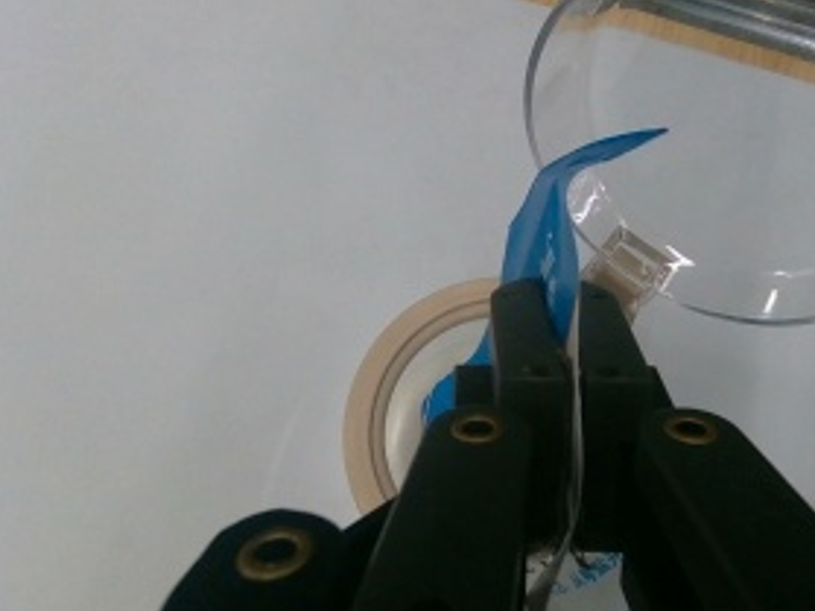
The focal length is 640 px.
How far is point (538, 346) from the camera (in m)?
0.095
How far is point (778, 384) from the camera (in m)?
0.267
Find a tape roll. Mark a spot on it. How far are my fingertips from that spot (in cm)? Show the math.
Where the fingertips would meet: pixel (533, 320), depth ≈ 10.8 cm
Tape roll: pixel (430, 340), depth ≈ 16.0 cm
Ahead = object depth - fingertip depth = 16.0 - 10.8 = 5.2 cm
Right of the fingertips ≈ -2.3 cm
Down from the fingertips ≈ 0.3 cm
Distance = sqrt(ahead^2 + right^2 + down^2) = sqrt(5.2^2 + (-2.3)^2 + 0.3^2) = 5.7 cm
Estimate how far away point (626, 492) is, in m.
0.083
